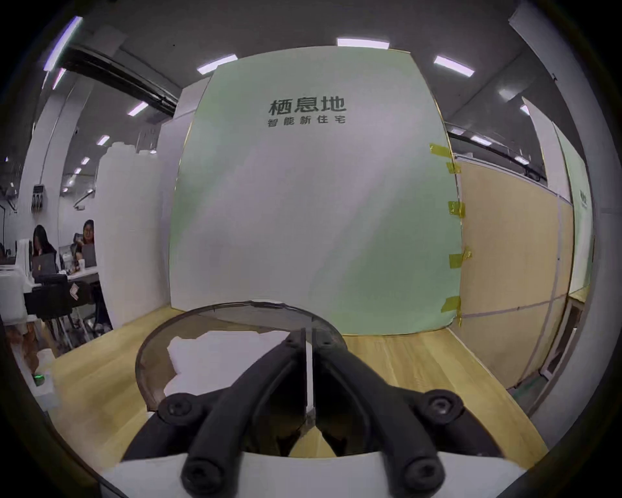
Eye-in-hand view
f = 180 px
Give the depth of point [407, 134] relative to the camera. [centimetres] 54.5
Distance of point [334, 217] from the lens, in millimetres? 569
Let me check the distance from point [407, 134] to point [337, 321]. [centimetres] 71.7
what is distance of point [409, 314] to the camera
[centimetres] 53.6
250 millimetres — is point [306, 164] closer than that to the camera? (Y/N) N
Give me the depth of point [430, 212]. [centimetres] 53.4
